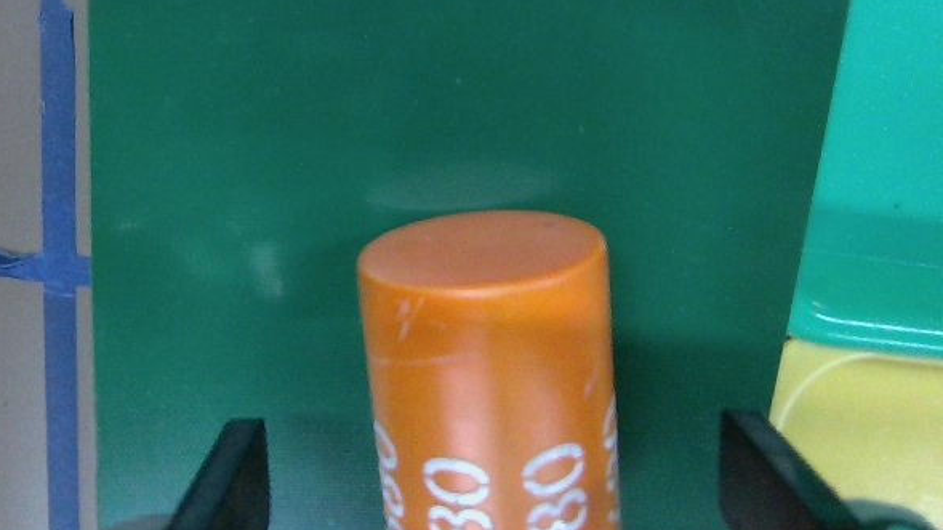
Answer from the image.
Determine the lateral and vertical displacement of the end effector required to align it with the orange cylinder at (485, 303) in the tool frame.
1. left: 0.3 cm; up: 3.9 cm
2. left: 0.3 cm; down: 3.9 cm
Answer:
1
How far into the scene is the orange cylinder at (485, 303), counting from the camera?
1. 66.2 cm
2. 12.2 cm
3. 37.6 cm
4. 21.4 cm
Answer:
2
